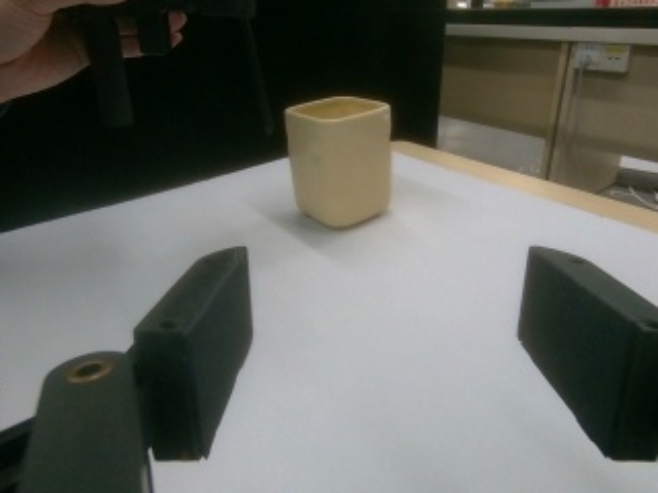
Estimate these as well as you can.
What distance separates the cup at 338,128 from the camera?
39.2 centimeters.

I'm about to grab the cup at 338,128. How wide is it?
9.7 centimeters.

